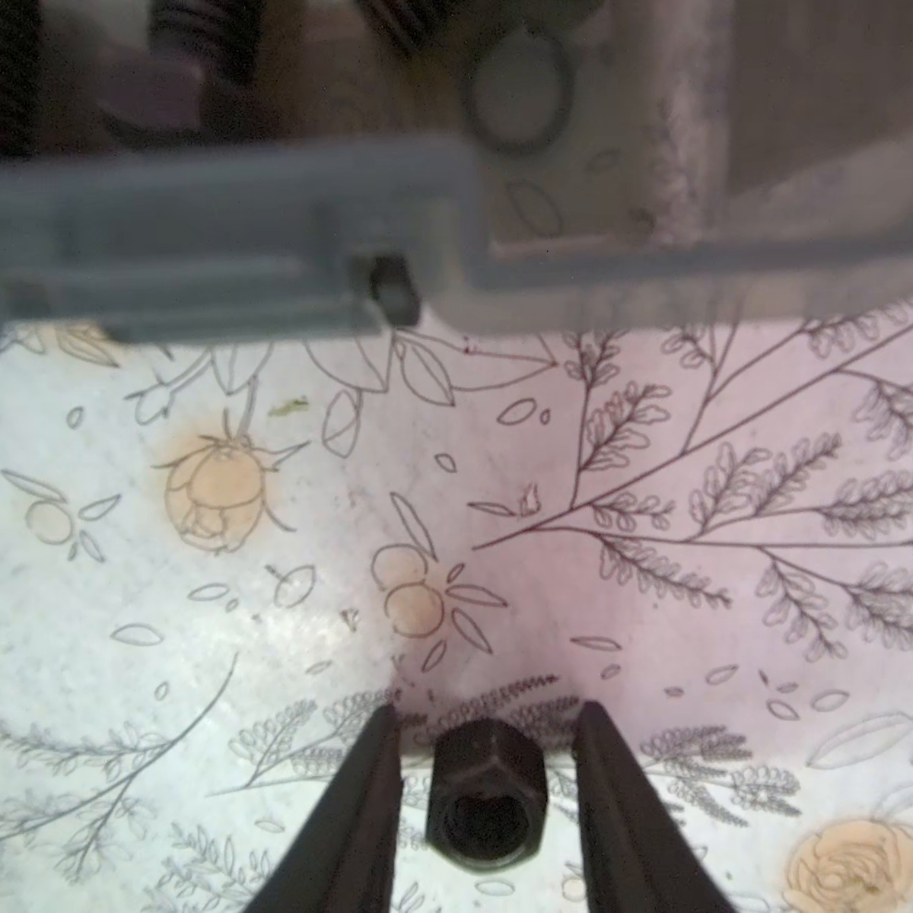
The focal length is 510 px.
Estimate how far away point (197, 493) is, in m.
0.09
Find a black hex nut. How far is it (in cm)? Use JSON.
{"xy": [490, 781], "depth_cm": 8.7}
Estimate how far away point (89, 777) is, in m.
0.10
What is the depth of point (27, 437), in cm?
8.5
